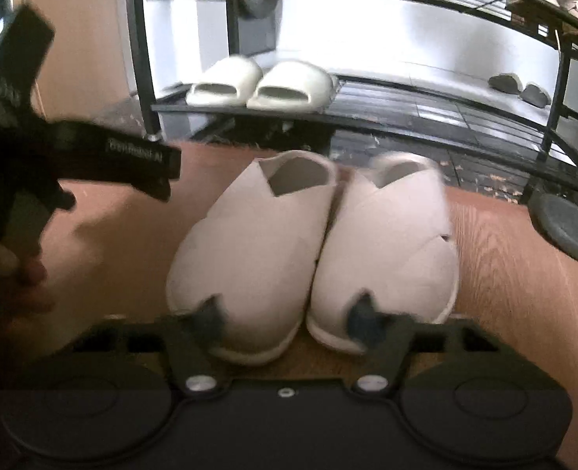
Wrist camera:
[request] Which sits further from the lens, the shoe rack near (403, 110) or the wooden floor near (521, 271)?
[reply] The shoe rack.
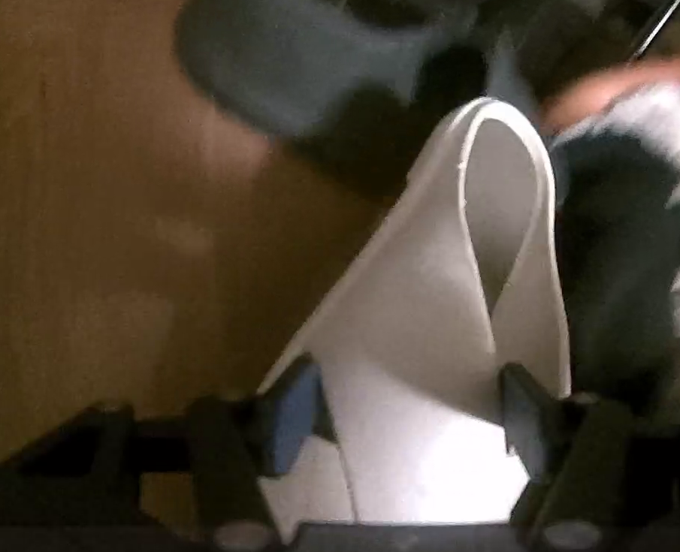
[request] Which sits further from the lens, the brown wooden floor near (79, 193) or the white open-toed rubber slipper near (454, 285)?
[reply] The brown wooden floor.
